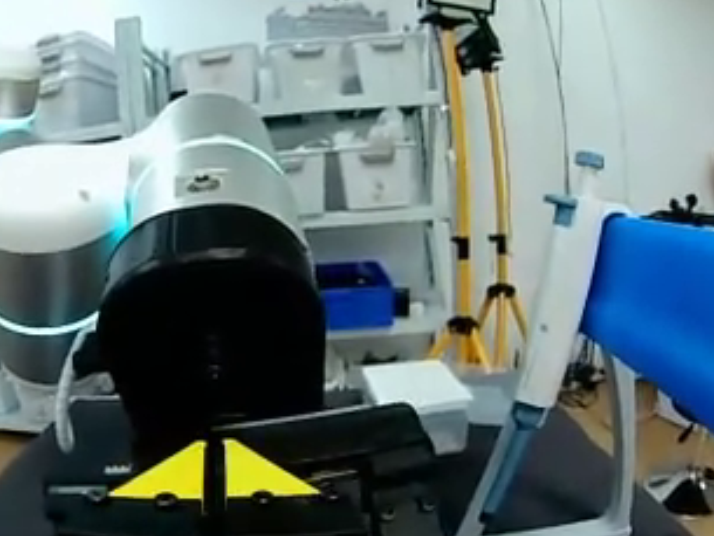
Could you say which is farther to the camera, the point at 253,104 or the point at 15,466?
the point at 253,104

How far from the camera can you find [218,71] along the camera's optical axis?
1652 mm

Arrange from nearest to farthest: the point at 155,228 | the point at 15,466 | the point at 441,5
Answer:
1. the point at 155,228
2. the point at 15,466
3. the point at 441,5

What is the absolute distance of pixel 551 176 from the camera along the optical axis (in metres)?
2.412

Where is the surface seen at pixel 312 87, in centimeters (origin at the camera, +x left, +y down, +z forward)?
(14.1, -66.6, 175.0)

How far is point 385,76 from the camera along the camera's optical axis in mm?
1750

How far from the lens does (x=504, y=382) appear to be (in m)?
0.646

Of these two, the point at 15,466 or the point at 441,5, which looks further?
the point at 441,5

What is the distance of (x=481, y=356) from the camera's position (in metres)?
1.773

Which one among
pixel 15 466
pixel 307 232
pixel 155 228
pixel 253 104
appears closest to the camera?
pixel 155 228

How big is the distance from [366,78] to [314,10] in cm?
70.8

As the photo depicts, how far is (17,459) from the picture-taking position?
0.462m

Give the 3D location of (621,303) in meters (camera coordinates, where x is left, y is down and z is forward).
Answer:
(-0.144, 0.018, 0.237)

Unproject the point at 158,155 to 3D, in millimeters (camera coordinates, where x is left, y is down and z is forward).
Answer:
(111, -65, 261)

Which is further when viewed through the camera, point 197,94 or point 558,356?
point 197,94

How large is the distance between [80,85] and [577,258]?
1954mm

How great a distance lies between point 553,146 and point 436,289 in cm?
98.7

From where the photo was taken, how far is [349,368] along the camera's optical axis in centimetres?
214.3

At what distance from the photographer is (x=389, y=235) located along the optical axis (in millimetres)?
2390

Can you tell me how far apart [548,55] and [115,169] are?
261.8 centimetres

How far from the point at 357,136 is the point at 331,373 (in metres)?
0.938

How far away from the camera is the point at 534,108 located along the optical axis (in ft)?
7.738

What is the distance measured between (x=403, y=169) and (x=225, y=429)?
5.443ft
